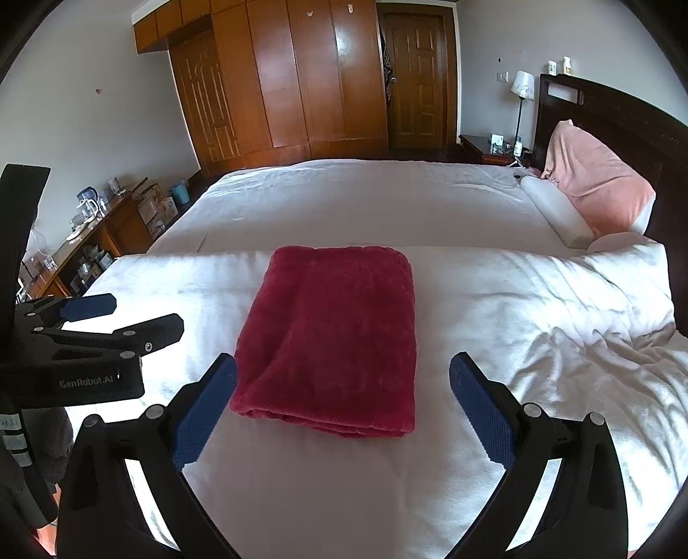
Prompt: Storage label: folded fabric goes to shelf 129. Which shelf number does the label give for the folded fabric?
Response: The label gives shelf 129.

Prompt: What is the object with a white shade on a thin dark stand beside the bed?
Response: It is a lamp.

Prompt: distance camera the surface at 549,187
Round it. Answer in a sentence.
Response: From the lens, the surface at 549,187 is about 37 in away.

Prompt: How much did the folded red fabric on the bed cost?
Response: I can't tell its price from the photo.

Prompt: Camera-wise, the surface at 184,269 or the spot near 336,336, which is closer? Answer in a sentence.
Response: In the comparison between the surface at 184,269 and the spot near 336,336, the closer to the camera is the spot near 336,336.

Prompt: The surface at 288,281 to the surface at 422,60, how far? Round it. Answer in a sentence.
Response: Measured point to point, the surface at 288,281 and the surface at 422,60 are 122 in apart.

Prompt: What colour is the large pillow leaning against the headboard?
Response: Pink

